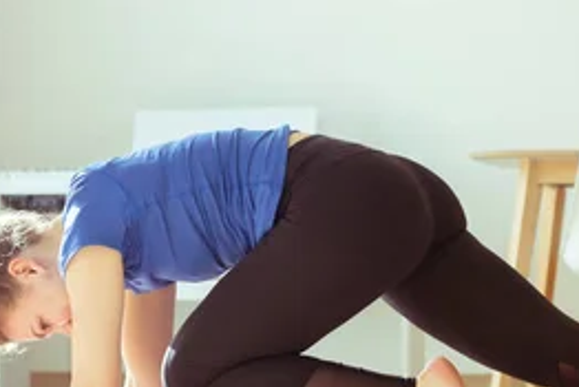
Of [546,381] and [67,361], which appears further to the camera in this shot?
[67,361]

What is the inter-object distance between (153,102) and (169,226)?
11.9 ft

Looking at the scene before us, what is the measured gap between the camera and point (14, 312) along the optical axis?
2.43 meters

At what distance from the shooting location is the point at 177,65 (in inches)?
235

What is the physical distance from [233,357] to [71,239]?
29 centimetres

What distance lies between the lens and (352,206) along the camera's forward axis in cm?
234

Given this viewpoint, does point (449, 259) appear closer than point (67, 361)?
Yes

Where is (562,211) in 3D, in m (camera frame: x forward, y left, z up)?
(4.99, -0.86, -0.06)

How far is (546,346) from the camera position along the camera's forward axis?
7.89 feet

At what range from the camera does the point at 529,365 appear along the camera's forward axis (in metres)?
2.42

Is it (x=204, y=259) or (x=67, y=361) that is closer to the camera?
(x=204, y=259)

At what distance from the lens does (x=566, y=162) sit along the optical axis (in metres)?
4.68

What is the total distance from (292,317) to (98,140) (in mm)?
3780

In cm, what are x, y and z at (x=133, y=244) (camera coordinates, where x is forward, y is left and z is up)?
(239, 23, -7)

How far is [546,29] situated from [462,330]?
3326mm

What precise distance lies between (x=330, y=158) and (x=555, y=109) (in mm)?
3322

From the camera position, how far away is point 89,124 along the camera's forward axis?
19.8 feet

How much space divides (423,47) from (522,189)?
3.92 feet

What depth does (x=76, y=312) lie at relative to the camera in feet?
7.58

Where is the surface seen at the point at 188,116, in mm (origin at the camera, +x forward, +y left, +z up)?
(5618, 349, 270)

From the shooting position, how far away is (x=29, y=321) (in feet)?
8.01
